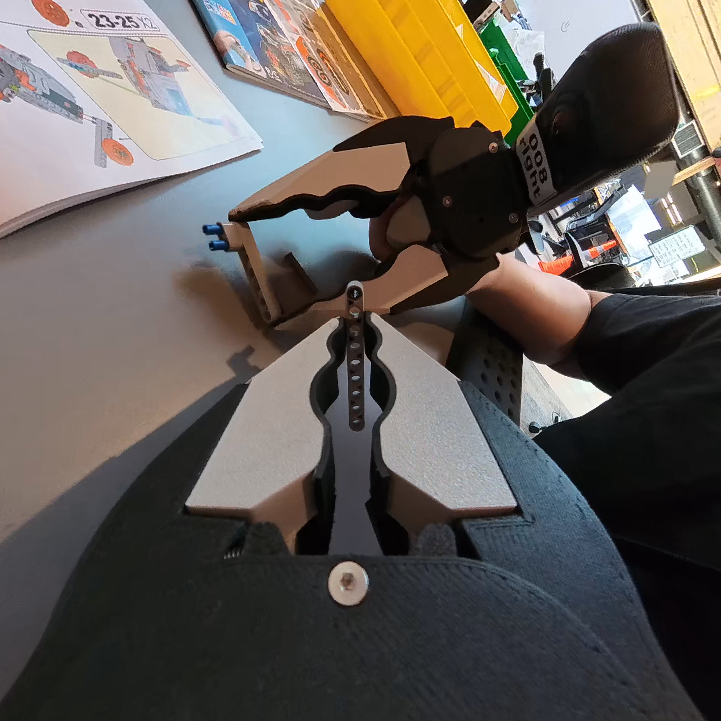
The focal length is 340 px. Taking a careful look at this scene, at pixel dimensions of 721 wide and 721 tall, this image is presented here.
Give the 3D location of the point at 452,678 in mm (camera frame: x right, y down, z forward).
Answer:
(11, 39, 43)

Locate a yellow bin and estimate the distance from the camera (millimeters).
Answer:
(413,34), 392 millimeters

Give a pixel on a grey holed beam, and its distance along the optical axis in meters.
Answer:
(355, 382), 0.153 meters

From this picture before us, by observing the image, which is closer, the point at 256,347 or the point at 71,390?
the point at 71,390

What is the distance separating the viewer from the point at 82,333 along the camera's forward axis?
0.129m

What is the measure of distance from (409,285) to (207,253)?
11.1 centimetres

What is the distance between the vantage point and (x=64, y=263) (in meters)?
0.132

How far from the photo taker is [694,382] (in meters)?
0.273

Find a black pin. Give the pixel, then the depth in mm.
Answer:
(354, 293), 139 mm

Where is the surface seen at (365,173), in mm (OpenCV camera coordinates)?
(3, -101, 176)

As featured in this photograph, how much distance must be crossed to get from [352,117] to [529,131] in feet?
0.837

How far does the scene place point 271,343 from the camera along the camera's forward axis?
0.187 m

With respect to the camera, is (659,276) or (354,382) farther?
(659,276)

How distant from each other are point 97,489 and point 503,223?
0.227 meters

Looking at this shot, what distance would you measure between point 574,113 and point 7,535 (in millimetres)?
243

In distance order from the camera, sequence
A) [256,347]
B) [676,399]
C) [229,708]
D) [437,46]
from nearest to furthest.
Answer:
[229,708] < [256,347] < [676,399] < [437,46]

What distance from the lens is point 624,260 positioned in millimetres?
3630

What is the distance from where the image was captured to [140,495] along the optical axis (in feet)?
0.222

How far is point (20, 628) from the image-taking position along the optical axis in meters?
0.098

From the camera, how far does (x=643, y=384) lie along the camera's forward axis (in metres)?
0.303
